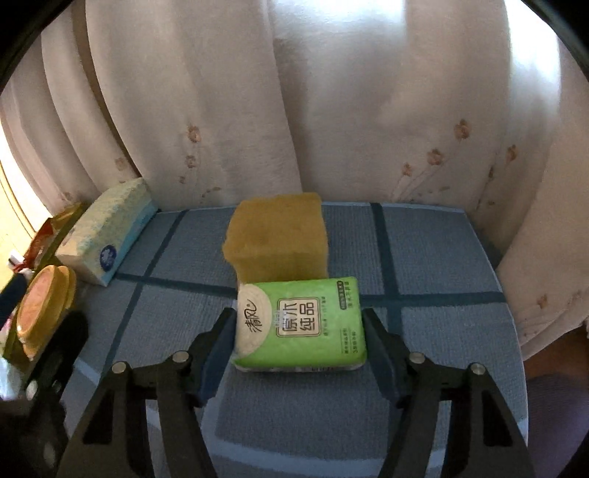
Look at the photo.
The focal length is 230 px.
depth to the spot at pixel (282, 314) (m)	0.109
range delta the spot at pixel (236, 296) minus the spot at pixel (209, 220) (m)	-0.071
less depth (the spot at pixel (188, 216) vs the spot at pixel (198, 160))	spot at pixel (198, 160)
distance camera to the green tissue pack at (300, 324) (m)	0.106
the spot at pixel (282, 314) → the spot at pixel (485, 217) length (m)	0.228
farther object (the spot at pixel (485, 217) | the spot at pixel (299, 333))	spot at pixel (485, 217)
